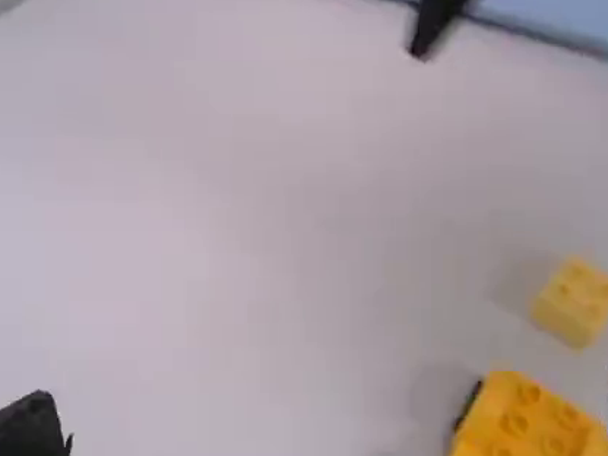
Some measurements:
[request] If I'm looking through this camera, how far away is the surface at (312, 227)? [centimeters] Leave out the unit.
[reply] 32.1
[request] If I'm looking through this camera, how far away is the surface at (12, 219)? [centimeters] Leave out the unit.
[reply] 31.9
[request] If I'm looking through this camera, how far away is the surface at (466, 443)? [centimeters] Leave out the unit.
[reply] 22.1
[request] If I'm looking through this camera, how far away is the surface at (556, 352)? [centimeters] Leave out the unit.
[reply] 27.4
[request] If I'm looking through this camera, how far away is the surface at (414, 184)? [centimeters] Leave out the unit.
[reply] 34.5
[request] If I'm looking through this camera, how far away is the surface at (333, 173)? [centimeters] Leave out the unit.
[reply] 35.0
